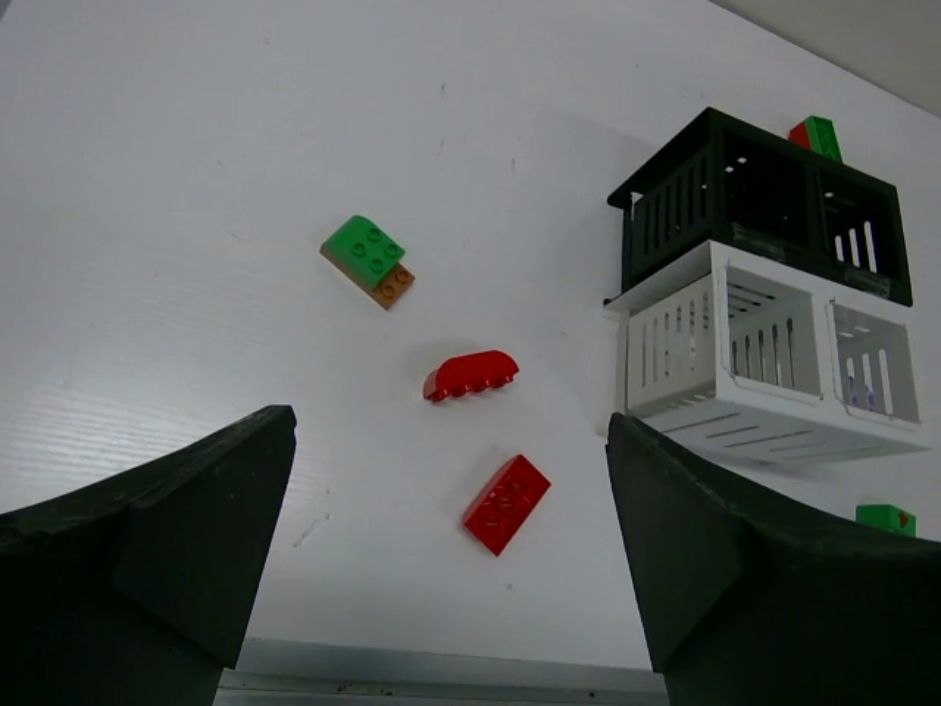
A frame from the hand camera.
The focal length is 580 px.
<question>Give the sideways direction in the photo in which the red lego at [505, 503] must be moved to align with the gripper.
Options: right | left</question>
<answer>left</answer>
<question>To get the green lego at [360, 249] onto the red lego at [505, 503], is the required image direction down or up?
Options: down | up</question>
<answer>down</answer>
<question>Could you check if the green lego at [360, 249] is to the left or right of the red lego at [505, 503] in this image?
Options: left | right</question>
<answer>left</answer>
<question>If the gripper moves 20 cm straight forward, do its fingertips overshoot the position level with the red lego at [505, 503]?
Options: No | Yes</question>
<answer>Yes</answer>
